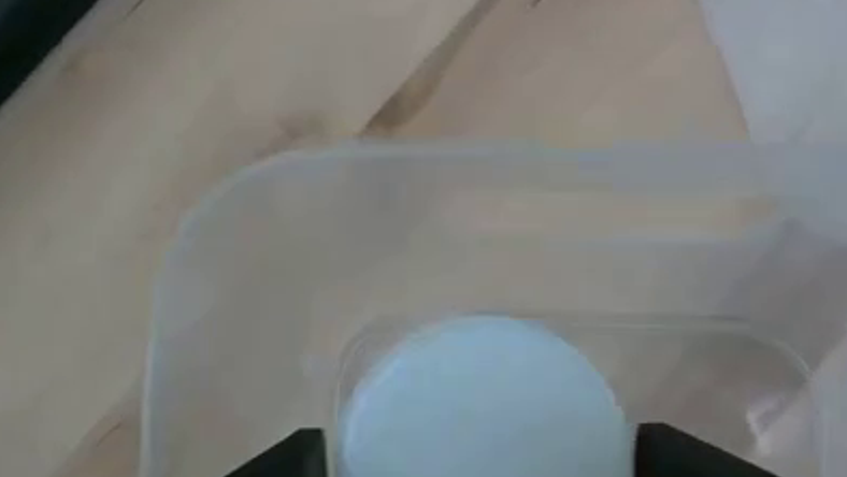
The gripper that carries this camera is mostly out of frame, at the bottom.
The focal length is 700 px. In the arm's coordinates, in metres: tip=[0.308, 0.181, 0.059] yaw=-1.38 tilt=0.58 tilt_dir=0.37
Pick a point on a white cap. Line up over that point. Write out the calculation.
White cap: pixel (484, 465)
Spot straight below the gripper: (477, 457)
Offset right in the picture: about 0.001 m
Offset up in the picture: about -0.001 m
Picture right, in the arm's axes = (cos(yaw), sin(yaw)) = (cos(-1.38), sin(-1.38)) = (0.190, -0.982)
Picture up, in the arm's axes = (-sin(yaw), cos(yaw)) = (0.982, 0.190)
Move = offset right * picture right + offset up * picture up = 0.001 * (0.190, -0.982) + (-0.001) * (0.982, 0.190) = (-0.001, -0.001) m
New position = tip + move = (0.308, 0.181) + (-0.001, -0.001) = (0.307, 0.180) m
Length of the move = sqrt((-0.001)^2 + (-0.001)^2) = 0.001 m
Lined up before moving (within 0.02 m)? 0.001 < 0.02, so yes
